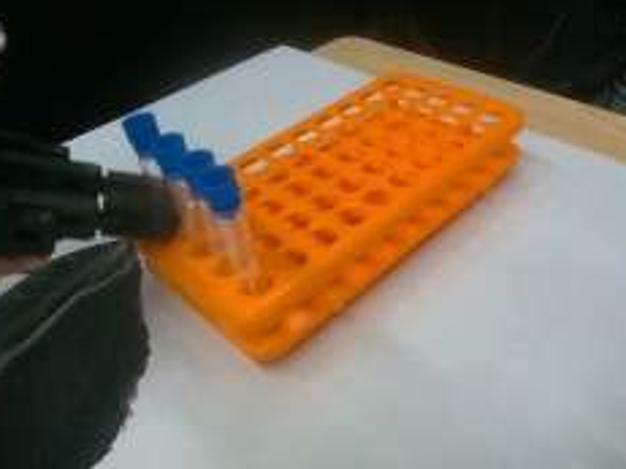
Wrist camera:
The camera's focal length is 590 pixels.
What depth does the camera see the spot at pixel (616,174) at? 39.1 centimeters
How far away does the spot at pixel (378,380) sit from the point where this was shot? 29.7 centimeters
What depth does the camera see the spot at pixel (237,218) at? 26.1 centimeters
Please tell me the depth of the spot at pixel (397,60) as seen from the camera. 62.8 centimeters
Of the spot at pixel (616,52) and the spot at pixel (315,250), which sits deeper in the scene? the spot at pixel (616,52)
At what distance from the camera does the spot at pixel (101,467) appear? 28.6 centimeters
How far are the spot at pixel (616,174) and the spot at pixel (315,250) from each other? 23.0 centimeters
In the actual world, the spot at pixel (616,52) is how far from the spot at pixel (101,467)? 181.5 centimeters
